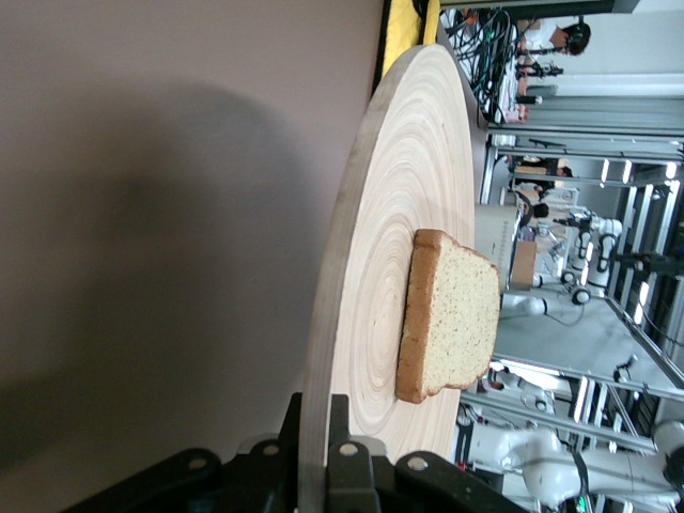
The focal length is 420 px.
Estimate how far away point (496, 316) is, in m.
0.342
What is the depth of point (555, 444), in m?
1.103
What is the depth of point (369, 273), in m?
0.194
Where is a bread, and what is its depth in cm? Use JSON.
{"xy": [452, 296], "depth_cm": 27.1}
